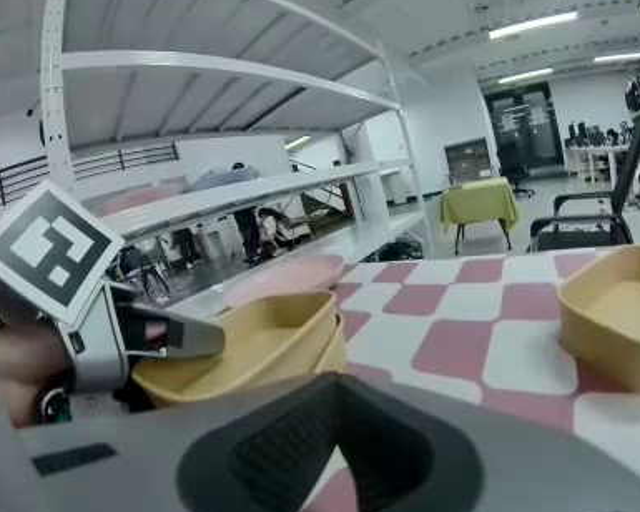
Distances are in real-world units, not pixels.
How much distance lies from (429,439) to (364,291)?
0.34m

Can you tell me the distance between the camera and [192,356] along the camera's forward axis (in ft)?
0.59

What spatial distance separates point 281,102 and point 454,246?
2317mm

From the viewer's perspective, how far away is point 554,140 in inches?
147.40

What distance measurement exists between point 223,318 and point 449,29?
14.684ft

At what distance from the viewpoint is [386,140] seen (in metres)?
4.88

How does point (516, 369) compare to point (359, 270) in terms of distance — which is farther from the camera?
point (359, 270)

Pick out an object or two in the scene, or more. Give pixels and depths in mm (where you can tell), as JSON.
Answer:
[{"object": "yellow rectangular container", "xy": [230, 336], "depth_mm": 245}, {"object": "smaller yellow container", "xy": [635, 315]}]

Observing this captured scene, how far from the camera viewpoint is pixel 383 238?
1344 mm

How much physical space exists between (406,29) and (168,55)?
355.8 cm

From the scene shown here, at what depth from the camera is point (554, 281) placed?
0.23m

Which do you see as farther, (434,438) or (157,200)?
(157,200)

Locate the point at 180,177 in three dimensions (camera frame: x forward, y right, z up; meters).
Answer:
(5.630, -3.424, 1.907)

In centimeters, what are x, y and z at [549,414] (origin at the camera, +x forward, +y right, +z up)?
(10.8, 14.6, -10.5)

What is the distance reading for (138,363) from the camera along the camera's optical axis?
15.4cm

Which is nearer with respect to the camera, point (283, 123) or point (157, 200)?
point (157, 200)

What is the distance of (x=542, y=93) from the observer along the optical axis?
3.57m

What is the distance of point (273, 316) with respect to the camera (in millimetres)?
281
